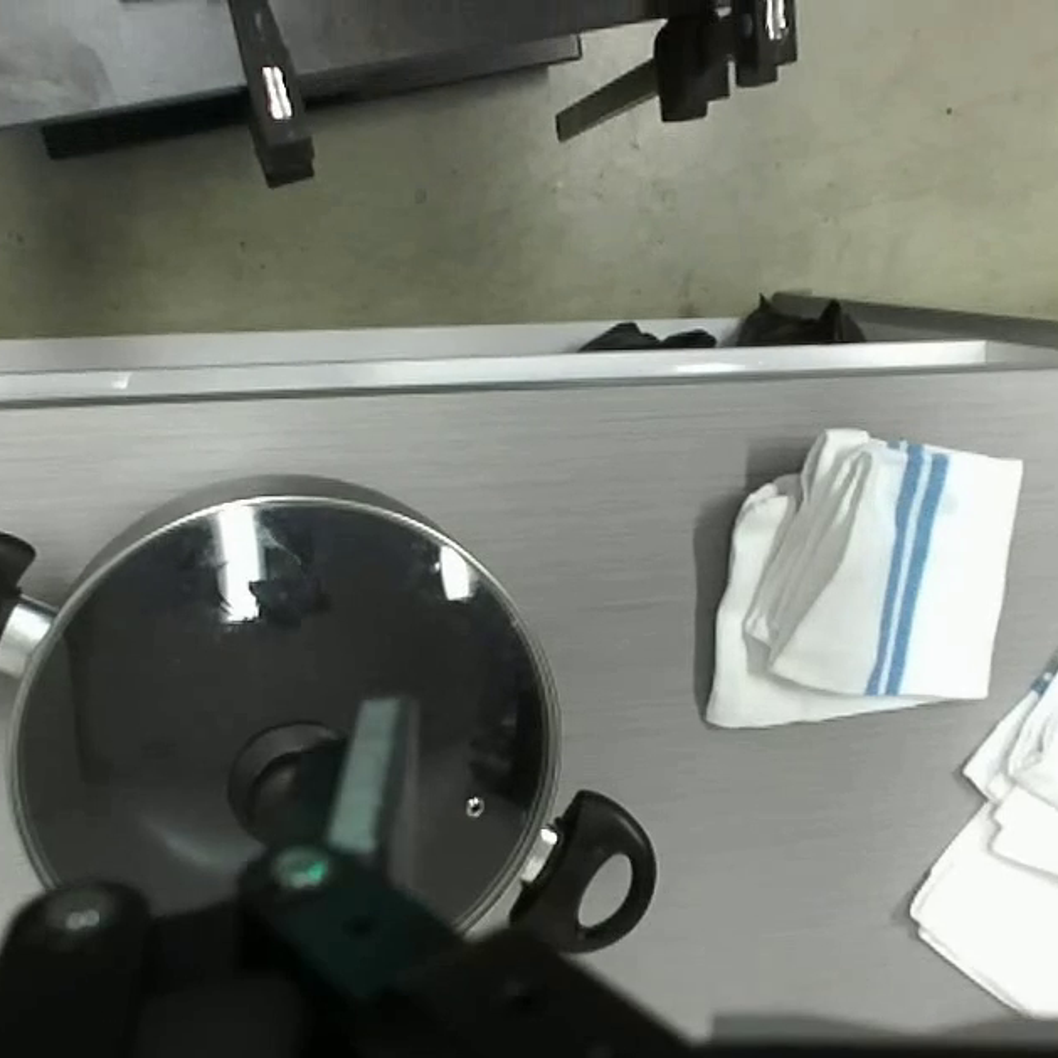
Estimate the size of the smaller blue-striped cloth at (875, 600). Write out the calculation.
Physical size ~ 14.6 cm
Endpoints: (859, 695), (904, 440)
Size in pixels = sqrt((904 - 859)**2 + (695 - 440)**2) = 259 px
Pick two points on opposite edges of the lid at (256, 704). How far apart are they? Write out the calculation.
Physical size ~ 23.6 cm
Endpoints: (24, 694), (548, 718)
Size in pixels = sqrt((548 - 24)**2 + (718 - 694)**2) = 525 px
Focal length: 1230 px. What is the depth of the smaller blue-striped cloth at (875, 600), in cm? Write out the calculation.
Depth = focal length * physical size / size in pixels = 1230 * 14.6 / 259 = 69.3 cm
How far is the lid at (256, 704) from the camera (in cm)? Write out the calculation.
Depth = focal length * physical size / size in pixels = 1230 * 23.6 / 525 = 55.3 cm
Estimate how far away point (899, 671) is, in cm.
71.7
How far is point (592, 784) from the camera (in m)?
0.719
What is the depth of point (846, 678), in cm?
70.2
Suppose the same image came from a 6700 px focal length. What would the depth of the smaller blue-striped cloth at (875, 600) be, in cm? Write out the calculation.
Depth = focal length * physical size / size in pixels = 6700 * 14.6 / 259 = 377.7 cm
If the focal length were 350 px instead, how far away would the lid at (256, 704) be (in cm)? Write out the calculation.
Depth = focal length * physical size / size in pixels = 350 * 23.6 / 525 = 15.7 cm
